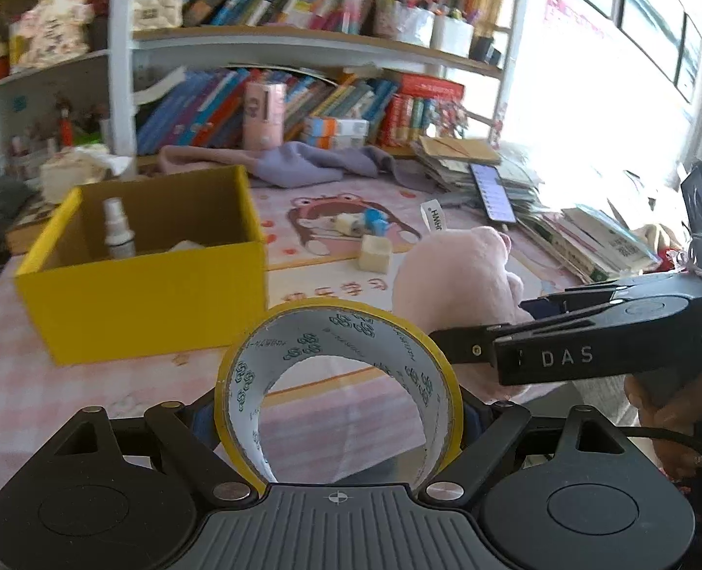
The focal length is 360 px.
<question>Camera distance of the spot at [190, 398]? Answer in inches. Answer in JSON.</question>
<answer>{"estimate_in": 11.5}</answer>
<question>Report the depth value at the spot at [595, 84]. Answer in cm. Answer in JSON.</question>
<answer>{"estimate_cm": 128.7}</answer>
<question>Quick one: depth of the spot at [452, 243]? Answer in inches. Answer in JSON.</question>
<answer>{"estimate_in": 8.1}</answer>
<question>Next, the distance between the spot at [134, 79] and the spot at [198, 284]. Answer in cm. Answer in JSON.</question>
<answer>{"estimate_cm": 78.7}</answer>
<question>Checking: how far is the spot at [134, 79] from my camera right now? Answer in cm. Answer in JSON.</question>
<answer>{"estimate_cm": 69.6}</answer>
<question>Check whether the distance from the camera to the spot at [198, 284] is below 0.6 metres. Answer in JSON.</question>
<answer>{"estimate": true}</answer>
